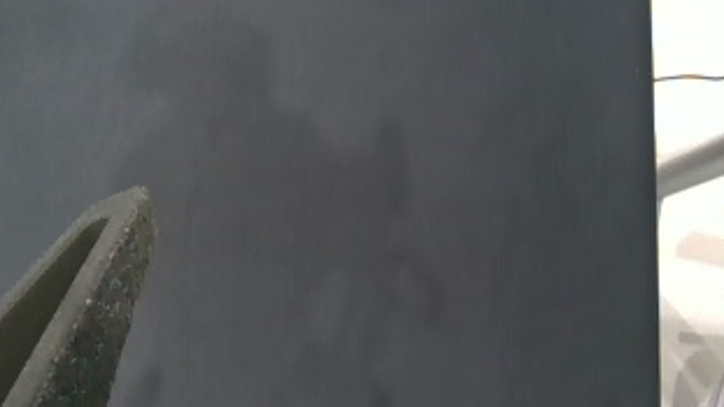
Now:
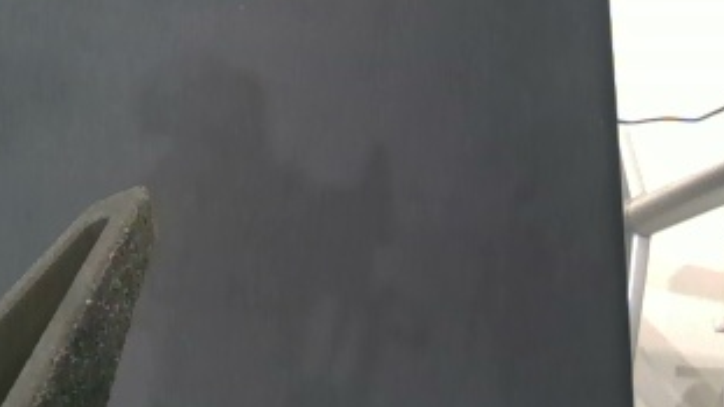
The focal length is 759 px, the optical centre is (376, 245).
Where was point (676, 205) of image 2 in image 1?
[689, 169]
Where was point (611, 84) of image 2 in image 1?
[647, 37]
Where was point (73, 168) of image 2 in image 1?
[75, 98]
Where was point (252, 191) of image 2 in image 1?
[266, 130]
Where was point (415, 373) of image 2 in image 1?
[434, 327]
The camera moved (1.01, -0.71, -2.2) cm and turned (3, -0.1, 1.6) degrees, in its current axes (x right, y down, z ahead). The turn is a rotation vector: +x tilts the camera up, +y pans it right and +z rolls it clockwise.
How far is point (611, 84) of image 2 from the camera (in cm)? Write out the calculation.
In image 1: (647, 37)
Lens distortion: small
Corrected for the turn = (647, 37) rotated by (-3, 0.1, -1.6) degrees = (640, 72)
Shift in x = 640 − 611 = 29 px
Pixels from centre = 640 − 376 = 264 px
Depth = (focal length × move right − pixels from centre × move ahead) / shift = (759 × 1.01 − 264 × (-2.2)) / 29 = (766.59 − (-580.8)) / 29 = 1347.39 / 29 = 46.5 cm
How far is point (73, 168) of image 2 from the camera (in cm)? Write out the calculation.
In image 1: (75, 98)
Lens distortion: small
Corrected for the turn = (75, 98) rotated by (-3, 0.1, -1.6) degrees = (76, 147)
Shift in y = 147 − 168 = -21 px
Pixels from centre = 147 − 245 = -98 px
Depth = (focal length × move down − pixels from centre × move ahead) / shift = (759 × (-0.71) − (-98) × (-2.2)) / (-21) = (-538.89 − 215.6) / (-21) = -754.49 / (-21) = 35.9 cm
